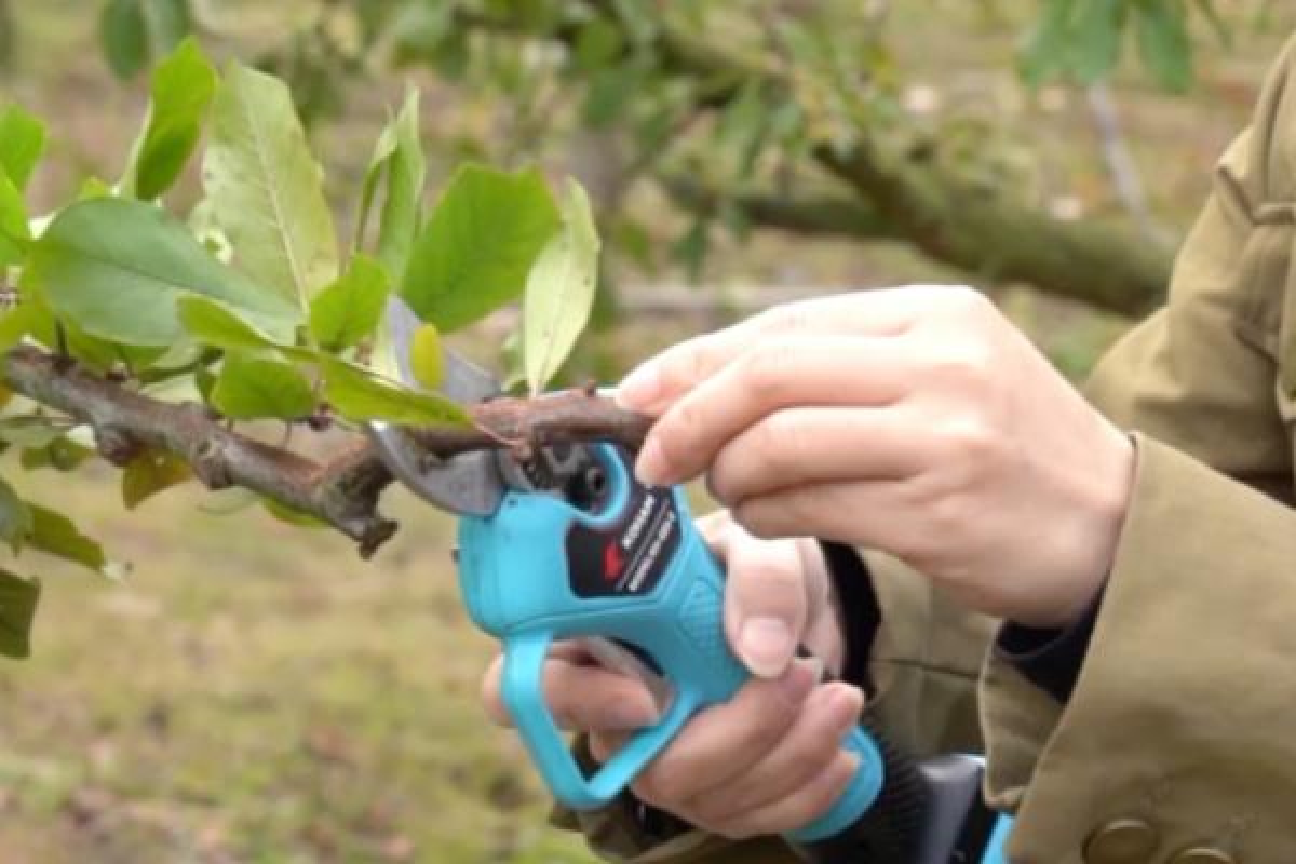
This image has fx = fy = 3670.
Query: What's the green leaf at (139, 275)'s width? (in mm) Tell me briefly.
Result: It measures about 40 millimeters.
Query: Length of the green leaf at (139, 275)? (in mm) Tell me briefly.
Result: 80 millimeters end to end.
